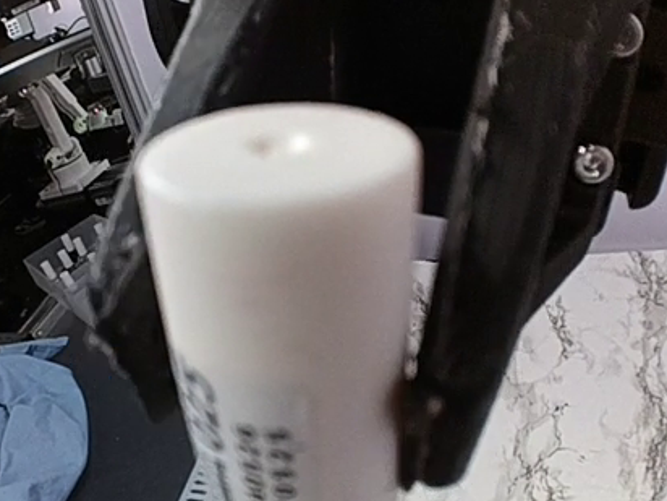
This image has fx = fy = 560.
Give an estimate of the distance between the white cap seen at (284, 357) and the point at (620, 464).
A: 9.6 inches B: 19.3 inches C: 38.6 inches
B
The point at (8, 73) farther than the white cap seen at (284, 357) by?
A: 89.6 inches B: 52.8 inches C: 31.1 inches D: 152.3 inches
C
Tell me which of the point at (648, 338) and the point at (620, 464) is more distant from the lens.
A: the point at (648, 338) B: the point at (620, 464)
A
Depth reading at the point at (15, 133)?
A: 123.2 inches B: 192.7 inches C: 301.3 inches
A
